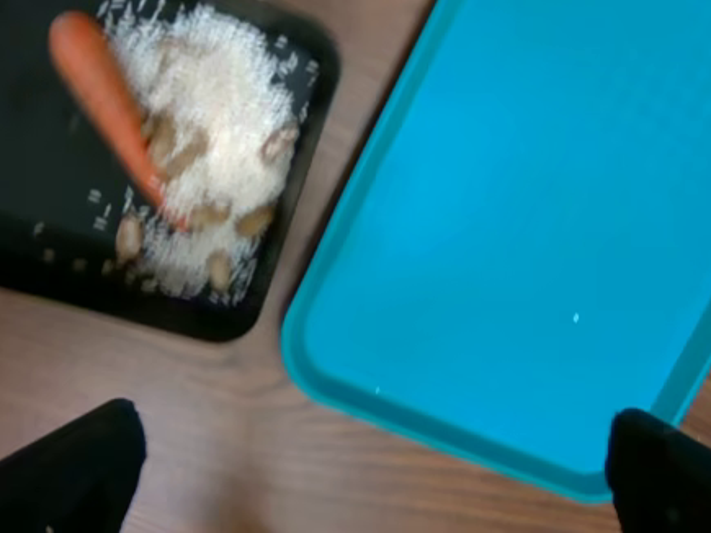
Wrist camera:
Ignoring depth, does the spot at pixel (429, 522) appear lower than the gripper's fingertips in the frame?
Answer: yes
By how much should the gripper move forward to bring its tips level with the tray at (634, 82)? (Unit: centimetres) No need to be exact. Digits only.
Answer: 29
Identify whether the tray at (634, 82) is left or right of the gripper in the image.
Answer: right
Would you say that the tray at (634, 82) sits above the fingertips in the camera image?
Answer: yes
